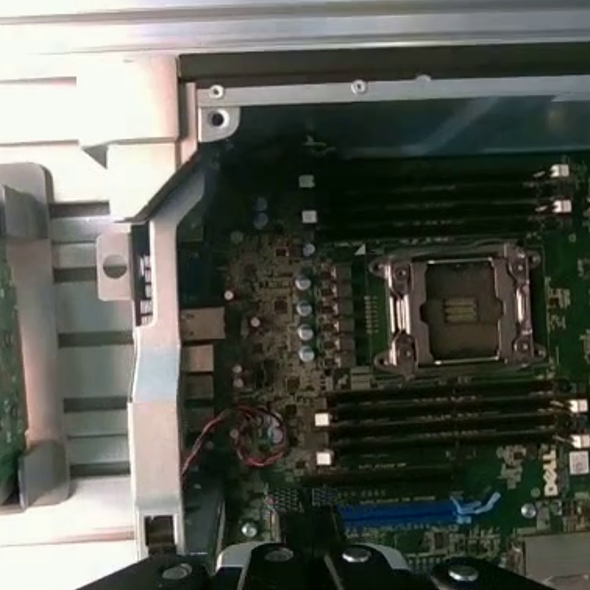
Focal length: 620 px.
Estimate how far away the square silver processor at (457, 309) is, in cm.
36.9
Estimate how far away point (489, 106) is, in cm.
27.1
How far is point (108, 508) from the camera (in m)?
0.372
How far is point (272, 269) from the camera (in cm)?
36.2
